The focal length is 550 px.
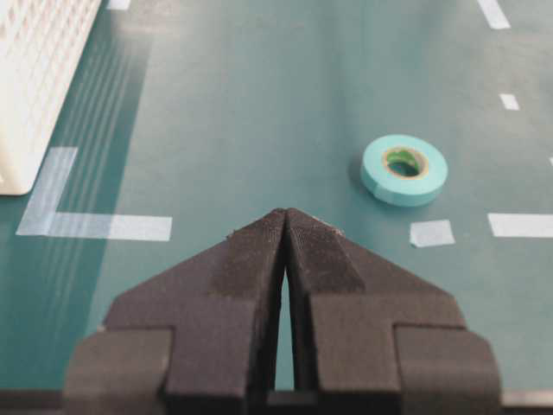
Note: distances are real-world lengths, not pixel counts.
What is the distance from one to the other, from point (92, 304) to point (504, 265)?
0.235m

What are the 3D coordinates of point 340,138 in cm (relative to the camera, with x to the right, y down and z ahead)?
(5.1, -4.6, 38.7)

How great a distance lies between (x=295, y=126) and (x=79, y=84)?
0.165 metres

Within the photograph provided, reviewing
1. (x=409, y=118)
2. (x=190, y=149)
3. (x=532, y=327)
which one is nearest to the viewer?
(x=532, y=327)

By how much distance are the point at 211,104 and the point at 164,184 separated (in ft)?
0.279

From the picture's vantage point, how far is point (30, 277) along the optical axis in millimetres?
301

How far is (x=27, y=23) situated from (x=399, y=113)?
0.256 meters

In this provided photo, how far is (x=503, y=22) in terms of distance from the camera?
19.70 inches

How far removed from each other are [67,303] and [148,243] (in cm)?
5.5

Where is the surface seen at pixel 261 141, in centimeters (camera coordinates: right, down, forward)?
(-0.4, -4.3, 38.1)

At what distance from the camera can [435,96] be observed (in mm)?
424

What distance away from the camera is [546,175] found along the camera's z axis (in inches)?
14.72

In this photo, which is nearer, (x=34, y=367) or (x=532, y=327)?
(x=34, y=367)

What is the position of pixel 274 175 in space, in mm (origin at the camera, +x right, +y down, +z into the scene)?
(5, -18, 361)

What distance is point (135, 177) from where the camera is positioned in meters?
0.353

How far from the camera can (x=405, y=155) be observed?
36.9 cm

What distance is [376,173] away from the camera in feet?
1.152

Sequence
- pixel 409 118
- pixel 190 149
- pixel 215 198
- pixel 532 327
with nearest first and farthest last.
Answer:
pixel 532 327 < pixel 215 198 < pixel 190 149 < pixel 409 118

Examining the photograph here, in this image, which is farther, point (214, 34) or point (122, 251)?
point (214, 34)

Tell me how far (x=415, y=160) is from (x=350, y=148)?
1.75 inches

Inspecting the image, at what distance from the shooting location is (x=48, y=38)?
1.140ft

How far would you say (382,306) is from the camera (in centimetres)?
7.7

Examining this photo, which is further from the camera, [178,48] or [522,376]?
[178,48]
